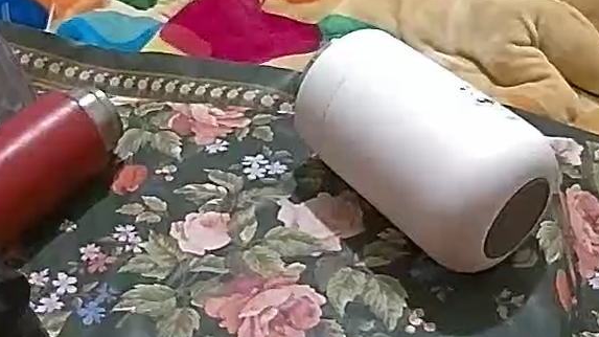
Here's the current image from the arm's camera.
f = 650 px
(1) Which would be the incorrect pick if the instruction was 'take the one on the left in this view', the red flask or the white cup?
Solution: The white cup.
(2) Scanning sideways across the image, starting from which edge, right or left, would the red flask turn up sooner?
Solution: Left.
